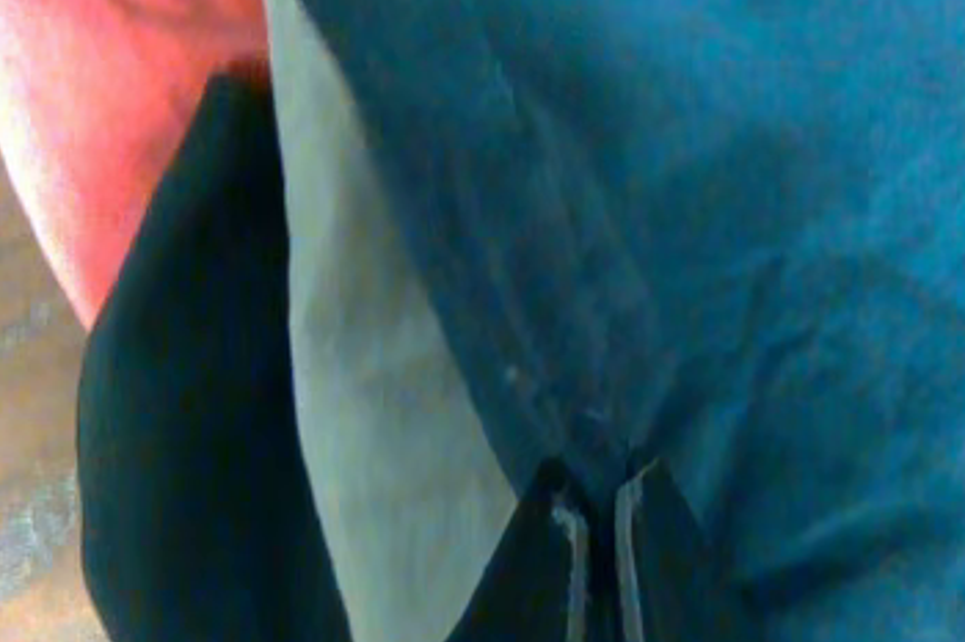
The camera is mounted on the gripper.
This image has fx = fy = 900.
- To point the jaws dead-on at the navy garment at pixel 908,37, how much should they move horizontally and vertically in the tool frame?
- You'd move 6.3 centimeters right and 2.6 centimeters up.
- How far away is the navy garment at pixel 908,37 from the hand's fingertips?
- 12.7 centimeters in a straight line.
